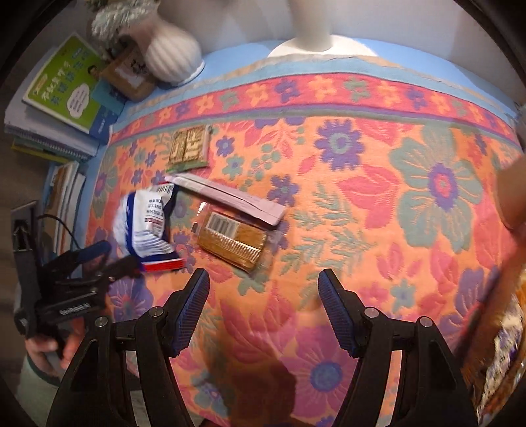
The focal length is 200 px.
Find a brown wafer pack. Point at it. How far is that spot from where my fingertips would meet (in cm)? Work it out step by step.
Where the fingertips would meet: pixel (262, 275), depth ≈ 12.9 cm
Brown wafer pack: pixel (231, 241), depth ≈ 17.5 cm
Forward = object depth - fingertip depth = 17.5 - 12.9 = 4.6 cm
Right of the fingertips ≈ -2.6 cm
Down from the fingertips ≈ -1.7 cm
Total distance = √(forward² + right² + down²) = √(4.6² + (-2.6)² + (-1.7)²) = 5.6 cm
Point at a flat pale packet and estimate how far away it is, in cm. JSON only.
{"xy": [229, 196], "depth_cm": 18.9}
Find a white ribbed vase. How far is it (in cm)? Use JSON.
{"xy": [173, 57], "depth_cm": 21.4}
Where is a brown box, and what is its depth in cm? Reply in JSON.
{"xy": [128, 74], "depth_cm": 24.9}
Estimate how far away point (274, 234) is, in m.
0.177
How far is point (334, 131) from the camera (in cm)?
17.5
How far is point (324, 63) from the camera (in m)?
0.166
